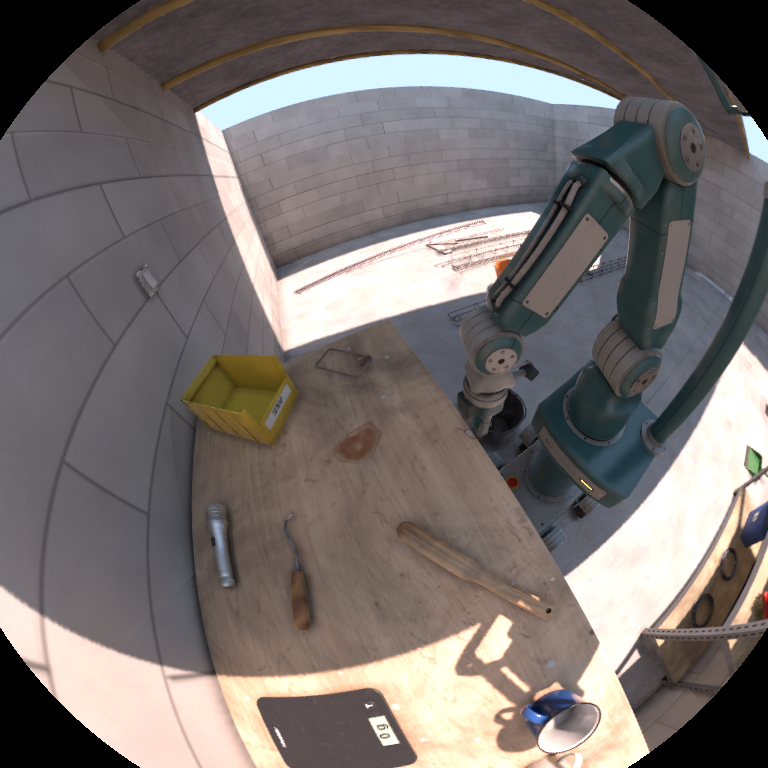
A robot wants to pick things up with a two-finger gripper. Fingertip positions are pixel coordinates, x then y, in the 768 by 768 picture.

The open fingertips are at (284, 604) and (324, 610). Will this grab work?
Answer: Yes

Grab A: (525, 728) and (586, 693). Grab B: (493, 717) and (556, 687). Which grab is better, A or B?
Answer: A

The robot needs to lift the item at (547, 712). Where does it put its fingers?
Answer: [[526, 727], [587, 694]]

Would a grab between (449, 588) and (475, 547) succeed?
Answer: Yes

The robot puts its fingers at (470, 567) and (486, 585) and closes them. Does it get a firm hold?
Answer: No

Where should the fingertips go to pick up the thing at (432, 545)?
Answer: [[463, 588], [482, 560]]

